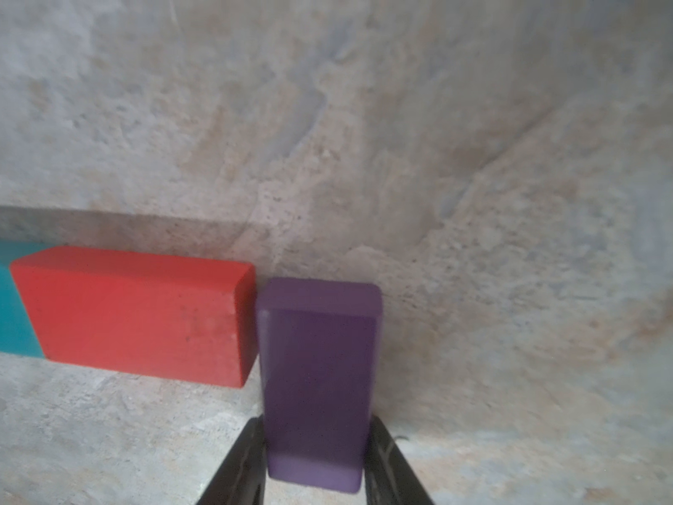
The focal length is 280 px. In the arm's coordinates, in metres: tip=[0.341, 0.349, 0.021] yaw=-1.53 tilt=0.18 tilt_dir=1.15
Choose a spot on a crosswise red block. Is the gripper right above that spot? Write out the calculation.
Crosswise red block: pixel (135, 312)
Where the gripper would land: (315, 426)
Error right in the image ≈ -0.044 m
Error up in the image ≈ 0.045 m
Image right, in the arm's axes = (cos(yaw), sin(yaw)) = (cos(-1.53), sin(-1.53)) = (0.041, -0.999)
Image up, in the arm's axes = (-sin(yaw), cos(yaw)) = (0.999, 0.041)
Move = error right × image right + error up × image up = -0.044 × (0.041, -0.999) + 0.045 × (0.999, 0.041) = (0.043, 0.046) m
Goal = tip + move = (0.341, 0.349) + (0.043, 0.046) = (0.384, 0.395) m
Length of the move = √(0.043² + 0.046²) = 0.063 m
Lined up (within 0.02 m)? 0.063 ≥ 0.02, so no
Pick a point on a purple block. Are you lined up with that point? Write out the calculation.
Purple block: pixel (326, 376)
Where the gripper would land: (315, 426)
Error right in the image ≈ 0.004 m
Error up in the image ≈ 0.031 m
Image right, in the arm's axes = (cos(yaw), sin(yaw)) = (cos(-1.53), sin(-1.53)) = (0.041, -0.999)
Image up, in the arm's axes = (-sin(yaw), cos(yaw)) = (0.999, 0.041)
Move = error right × image right + error up × image up = 0.004 × (0.041, -0.999) + 0.031 × (0.999, 0.041) = (0.031, -0.003) m
Goal = tip + move = (0.341, 0.349) + (0.031, -0.003) = (0.372, 0.346) m
Length of the move = √(0.031² + (-0.003)²) = 0.031 m
Lined up (within 0.02 m)? 0.031 ≥ 0.02, so no
